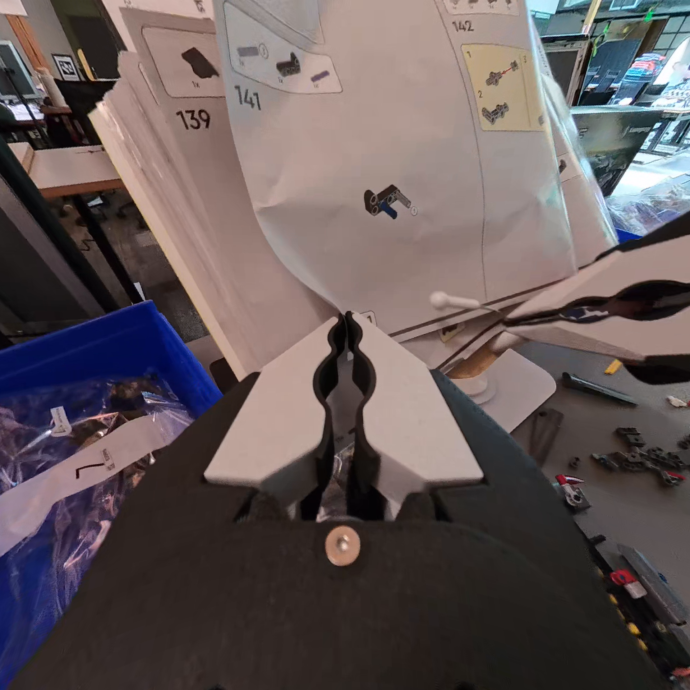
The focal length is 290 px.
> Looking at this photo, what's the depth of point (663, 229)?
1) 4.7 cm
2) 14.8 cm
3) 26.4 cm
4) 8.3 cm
2)
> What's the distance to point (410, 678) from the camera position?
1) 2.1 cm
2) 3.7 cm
2)
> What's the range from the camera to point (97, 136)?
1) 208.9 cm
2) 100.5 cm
1)
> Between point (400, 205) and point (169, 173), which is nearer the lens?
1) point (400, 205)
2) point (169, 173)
2)
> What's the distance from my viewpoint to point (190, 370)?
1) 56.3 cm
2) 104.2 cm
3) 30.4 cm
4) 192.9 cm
3)
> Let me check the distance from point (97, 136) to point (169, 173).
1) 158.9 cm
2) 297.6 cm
2)
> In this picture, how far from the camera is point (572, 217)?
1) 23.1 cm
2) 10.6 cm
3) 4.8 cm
1)
